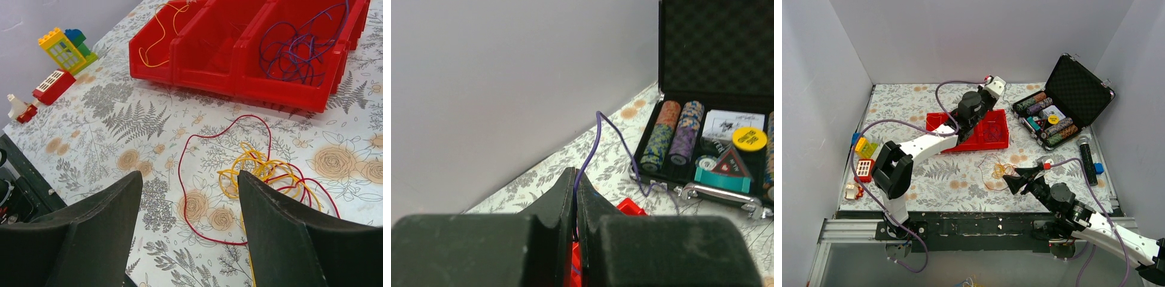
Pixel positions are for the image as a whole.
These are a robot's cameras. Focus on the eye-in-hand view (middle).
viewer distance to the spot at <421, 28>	315 mm
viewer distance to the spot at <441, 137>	411 mm
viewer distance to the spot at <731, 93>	457 mm
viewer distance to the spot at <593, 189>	104 mm
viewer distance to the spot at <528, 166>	558 mm
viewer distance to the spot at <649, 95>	592 mm
